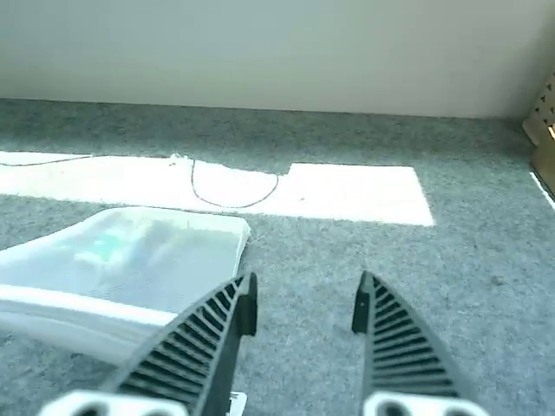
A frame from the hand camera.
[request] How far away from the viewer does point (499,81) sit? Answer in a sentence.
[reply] Seen from the camera, point (499,81) lies at a depth of 49.1 cm.
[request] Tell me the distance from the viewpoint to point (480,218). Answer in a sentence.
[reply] Seen from the camera, point (480,218) lies at a depth of 39.6 cm.
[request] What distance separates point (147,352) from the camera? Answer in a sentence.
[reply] The z-distance from the camera to point (147,352) is 8.9 cm.
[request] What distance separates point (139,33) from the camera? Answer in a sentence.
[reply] From the lens, point (139,33) is about 46.5 cm away.
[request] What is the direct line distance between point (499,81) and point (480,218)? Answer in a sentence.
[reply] Taking depth into account, point (499,81) and point (480,218) are 20.6 cm apart.
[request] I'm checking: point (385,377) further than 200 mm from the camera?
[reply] no
